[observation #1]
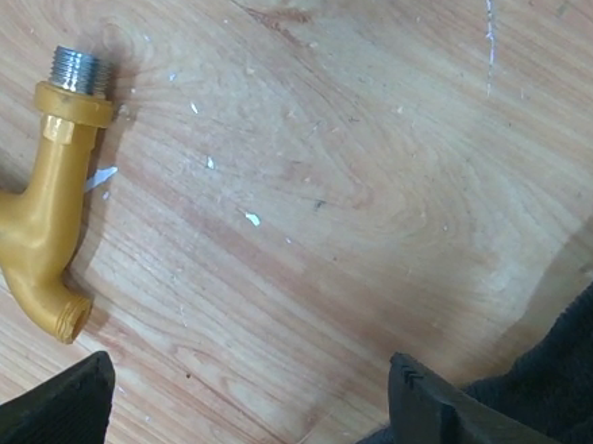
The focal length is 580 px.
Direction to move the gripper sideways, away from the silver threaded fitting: right.
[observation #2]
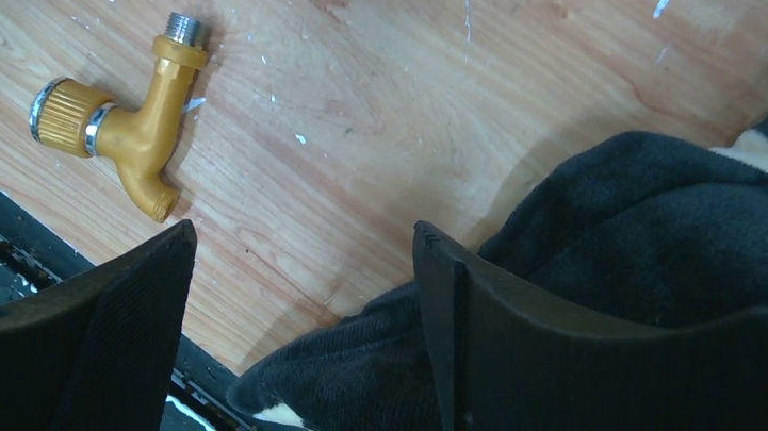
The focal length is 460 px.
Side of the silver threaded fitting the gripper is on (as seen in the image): right
